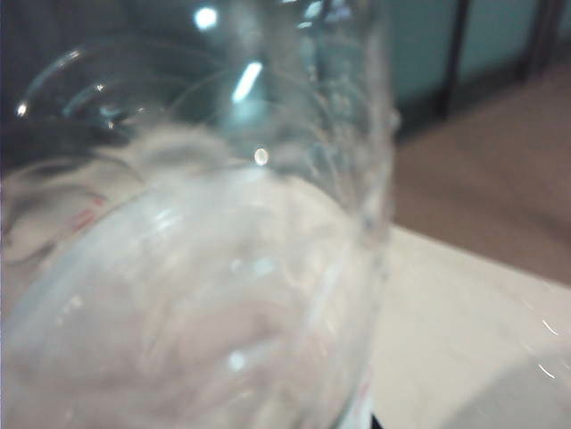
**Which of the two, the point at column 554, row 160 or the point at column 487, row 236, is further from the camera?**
The point at column 554, row 160.

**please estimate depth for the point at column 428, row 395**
Approximately 0.8 ft.

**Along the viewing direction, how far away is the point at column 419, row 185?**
Approximately 6.7 ft.

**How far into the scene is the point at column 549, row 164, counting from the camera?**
Approximately 7.0 ft.

